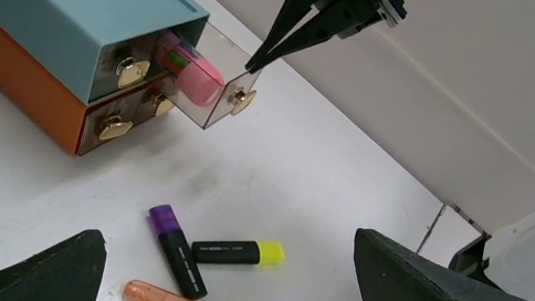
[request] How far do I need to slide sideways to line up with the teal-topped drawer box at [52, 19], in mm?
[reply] Left 161mm
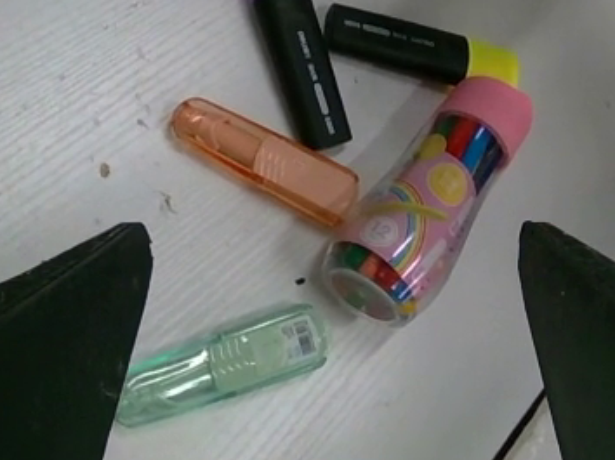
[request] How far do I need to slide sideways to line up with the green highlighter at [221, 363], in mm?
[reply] Left 45mm
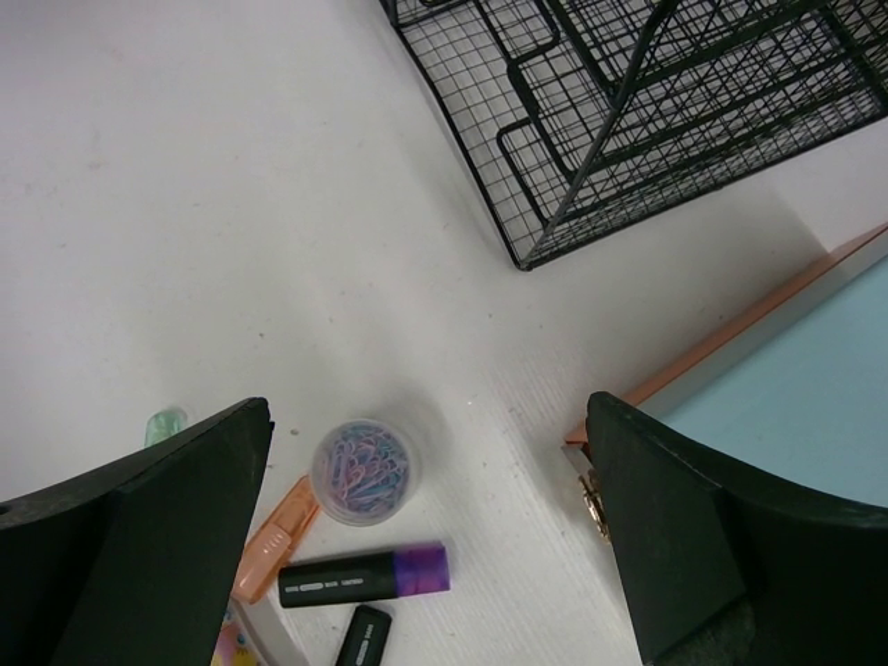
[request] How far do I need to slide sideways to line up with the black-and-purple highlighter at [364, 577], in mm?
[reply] Left 45mm
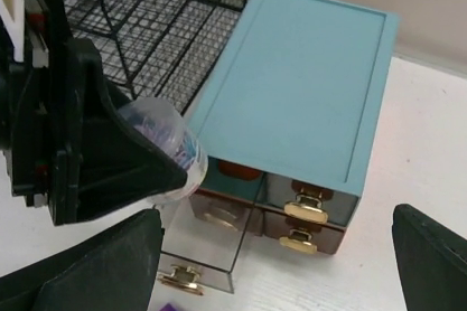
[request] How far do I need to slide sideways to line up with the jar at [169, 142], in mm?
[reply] Left 74mm
